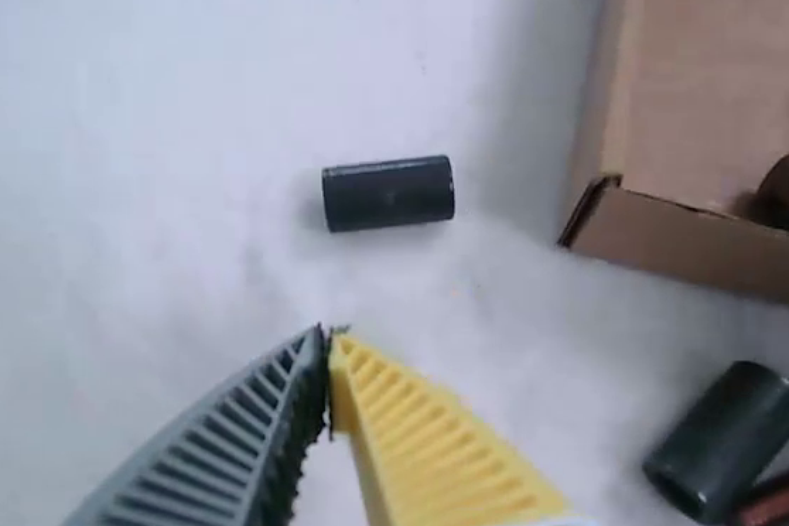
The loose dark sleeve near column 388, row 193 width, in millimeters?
Around 18 millimeters.
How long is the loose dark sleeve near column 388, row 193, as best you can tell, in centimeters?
Around 3.5 centimeters.
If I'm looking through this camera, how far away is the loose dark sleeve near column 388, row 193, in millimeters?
Around 174 millimeters.
